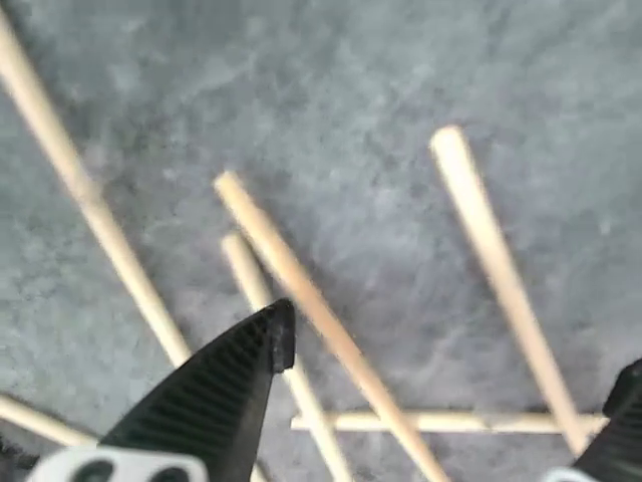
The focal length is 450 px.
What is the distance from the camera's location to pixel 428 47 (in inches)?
3.41

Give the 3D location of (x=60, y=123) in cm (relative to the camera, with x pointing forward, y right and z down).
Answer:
(10.2, -6.1, -2.7)

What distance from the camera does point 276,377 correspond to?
0.474 ft

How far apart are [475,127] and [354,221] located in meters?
0.034

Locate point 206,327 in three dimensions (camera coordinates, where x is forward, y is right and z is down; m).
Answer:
(0.135, -0.037, 0.026)

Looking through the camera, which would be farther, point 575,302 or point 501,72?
point 575,302

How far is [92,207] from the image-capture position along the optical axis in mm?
114

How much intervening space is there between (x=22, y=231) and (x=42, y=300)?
25 millimetres

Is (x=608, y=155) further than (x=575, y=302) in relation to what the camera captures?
No

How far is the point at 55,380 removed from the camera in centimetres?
15.6

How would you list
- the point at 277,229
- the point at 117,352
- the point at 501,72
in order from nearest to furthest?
the point at 501,72 < the point at 277,229 < the point at 117,352

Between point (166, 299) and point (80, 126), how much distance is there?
0.052 meters

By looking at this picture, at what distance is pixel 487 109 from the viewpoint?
0.092 metres

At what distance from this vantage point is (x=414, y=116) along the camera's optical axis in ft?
0.309

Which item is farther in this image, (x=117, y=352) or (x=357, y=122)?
(x=117, y=352)

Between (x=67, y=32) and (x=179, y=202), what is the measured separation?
41 mm

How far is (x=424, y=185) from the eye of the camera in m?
0.103

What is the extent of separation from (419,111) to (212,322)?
0.084 metres

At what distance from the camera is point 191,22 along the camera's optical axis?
8.8 centimetres

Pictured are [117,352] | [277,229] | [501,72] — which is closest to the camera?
[501,72]

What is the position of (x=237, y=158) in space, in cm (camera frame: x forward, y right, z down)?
(10.3, -2.1, -1.9)

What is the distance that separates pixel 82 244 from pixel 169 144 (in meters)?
0.042

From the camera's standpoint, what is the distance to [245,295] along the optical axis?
126 millimetres
